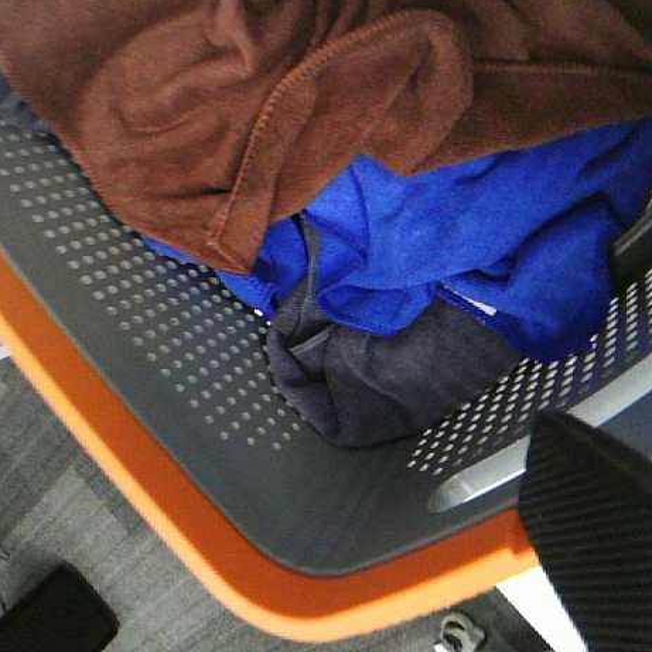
In the gripper frame, what is the left/right and up/down move toward the towel seen at column 221, row 101? Measure in metres. Roughly is fine. Leave out the unit. Count right and up as positive. [-0.01, +0.03]
Gripper needs to go left or right to reach the dark grey cloth seen at column 389, row 376? right
what depth is the blue cloth seen at column 474, row 243 at
Measure in metres. Roughly is fine. Leave out the unit. 0.30
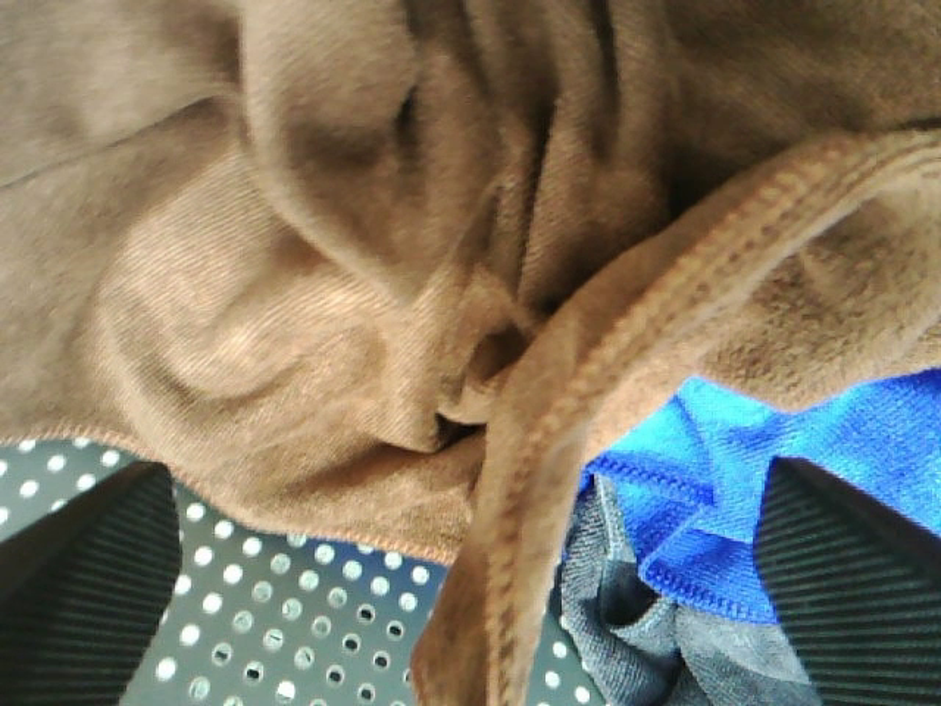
In the gripper frame, what is the left/right and up/down move toward the towel seen at column 296, row 294? Measure in metres. Roughly is fine. Leave out the unit. Count right and up as positive. [-0.04, +0.02]
Gripper needs to go left or right to reach the grey cloth seen at column 632, row 647? right
what depth is the blue cloth seen at column 721, row 487 at
Measure in metres. Roughly is fine. Leave out the unit. 0.20
